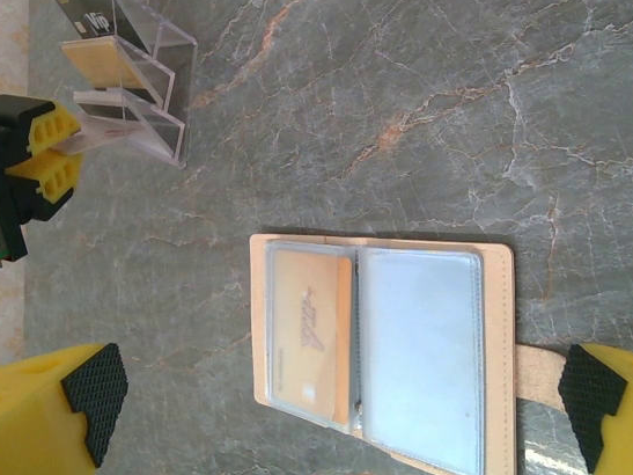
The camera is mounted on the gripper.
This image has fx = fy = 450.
### Can you estimate how long the orange credit card at (310, 285) is (centimetres)? Number only.
8.6

